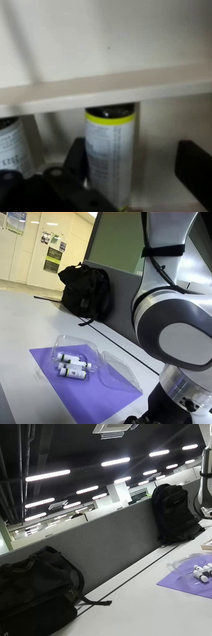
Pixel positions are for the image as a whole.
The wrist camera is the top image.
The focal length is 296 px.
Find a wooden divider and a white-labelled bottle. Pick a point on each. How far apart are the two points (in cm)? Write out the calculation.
Wooden divider: at (78, 89), depth: about 12.6 cm
White-labelled bottle: at (110, 152), depth: about 13.2 cm
Gap across the image: about 3.1 cm
Depth gap = 13.2 - 12.6 = 0.6 cm
Distance = sqrt(gap across the image^2 + depth gap^2) = sqrt(3.1^2 + 0.6^2) = 3.2 cm
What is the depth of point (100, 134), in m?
0.129
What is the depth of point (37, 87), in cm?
13.9
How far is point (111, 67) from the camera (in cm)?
14.4
